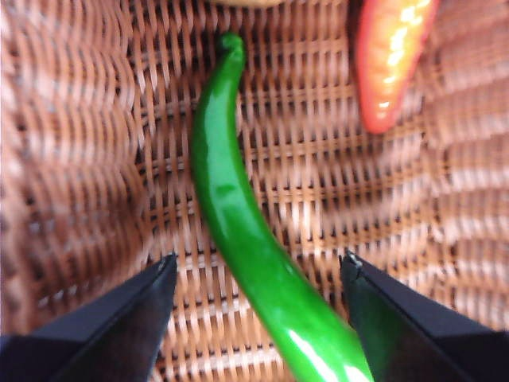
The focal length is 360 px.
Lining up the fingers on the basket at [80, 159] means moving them 0.061 m left and 0.039 m up.
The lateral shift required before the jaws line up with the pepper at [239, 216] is 0.007 m left.
